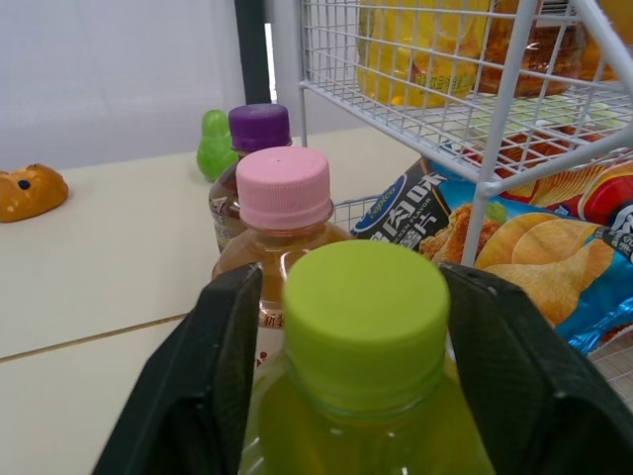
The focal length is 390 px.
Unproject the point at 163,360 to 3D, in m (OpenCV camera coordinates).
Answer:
(-0.027, 0.021, 0.068)

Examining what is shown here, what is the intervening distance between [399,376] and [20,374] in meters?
0.28

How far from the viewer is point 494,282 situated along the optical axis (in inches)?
3.34

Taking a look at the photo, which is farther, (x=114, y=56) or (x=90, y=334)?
(x=114, y=56)

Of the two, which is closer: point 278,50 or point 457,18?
point 457,18

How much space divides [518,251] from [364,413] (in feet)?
0.46

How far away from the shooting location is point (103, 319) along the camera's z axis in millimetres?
286

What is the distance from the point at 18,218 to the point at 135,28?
39.3 centimetres

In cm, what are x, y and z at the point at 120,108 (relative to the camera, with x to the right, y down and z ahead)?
(-34.9, -23.3, 68.6)

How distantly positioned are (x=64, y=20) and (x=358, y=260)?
2.448 feet

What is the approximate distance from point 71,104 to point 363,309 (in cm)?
76.7

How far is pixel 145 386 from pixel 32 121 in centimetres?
76.8

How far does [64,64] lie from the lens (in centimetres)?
62.9

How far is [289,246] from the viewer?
0.415ft

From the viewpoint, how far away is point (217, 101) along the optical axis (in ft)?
2.40

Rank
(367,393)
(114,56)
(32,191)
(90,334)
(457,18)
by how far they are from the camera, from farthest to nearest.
1. (114,56)
2. (32,191)
3. (90,334)
4. (457,18)
5. (367,393)

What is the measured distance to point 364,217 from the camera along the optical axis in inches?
10.64

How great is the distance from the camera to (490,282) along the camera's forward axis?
8.5cm

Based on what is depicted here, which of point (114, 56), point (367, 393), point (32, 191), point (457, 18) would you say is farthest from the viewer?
point (114, 56)

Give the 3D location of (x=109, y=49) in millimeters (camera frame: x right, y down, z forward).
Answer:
(-346, -315, 641)

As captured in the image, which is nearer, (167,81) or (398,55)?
(398,55)

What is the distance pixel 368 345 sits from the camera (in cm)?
6.2

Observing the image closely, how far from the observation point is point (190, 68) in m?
0.70
